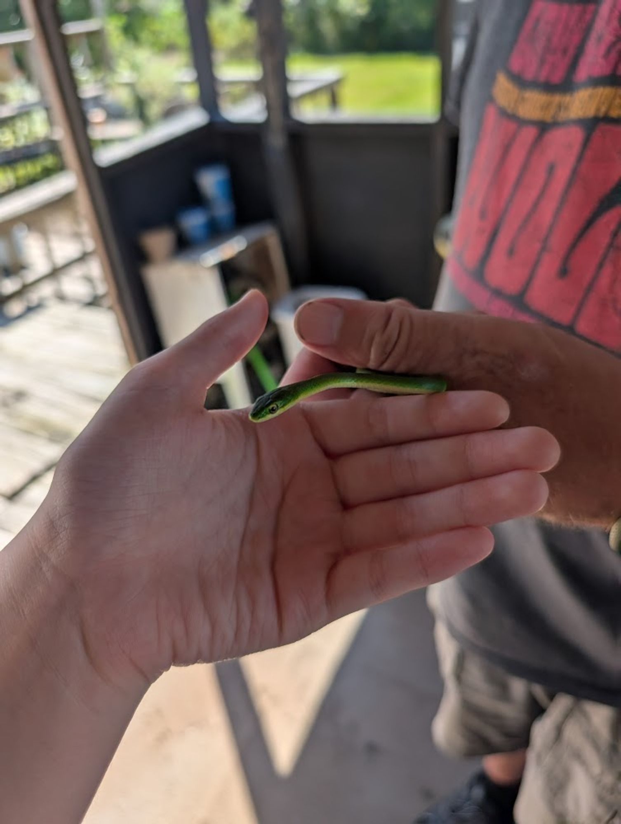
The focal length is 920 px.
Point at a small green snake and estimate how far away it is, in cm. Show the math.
Position in the image: (343, 382)
Opposite edges: (255, 402), (442, 377)
Size in the image = sqrt((442 - 255)**2 + (402 - 377)**2) = 189 px
Actual size ~ 6.3 cm
Depth = focal length * actual size / size in the image = 920 * 6.3 / 189 = 30.7 cm
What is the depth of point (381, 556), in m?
0.288
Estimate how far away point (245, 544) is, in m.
0.294
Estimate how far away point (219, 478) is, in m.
0.297
